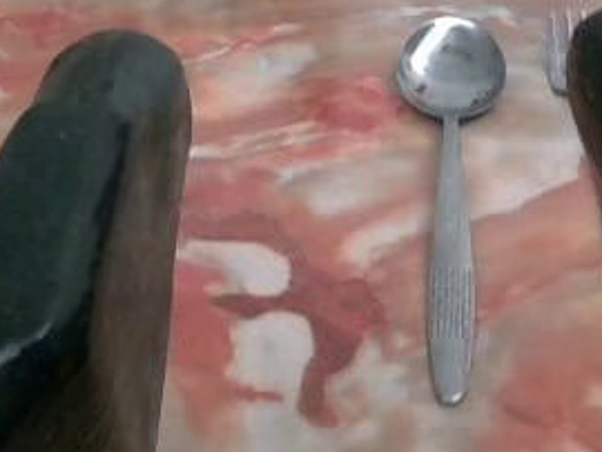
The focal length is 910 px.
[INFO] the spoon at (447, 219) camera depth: 27.4 cm
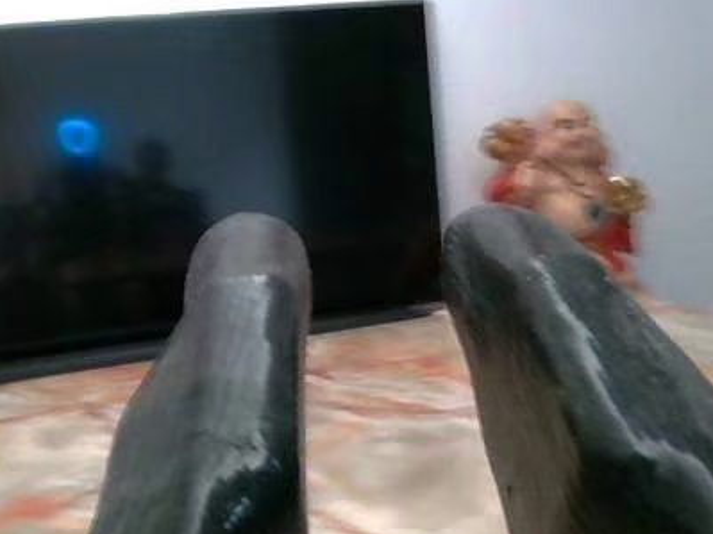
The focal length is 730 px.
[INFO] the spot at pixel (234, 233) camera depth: 9.2 cm
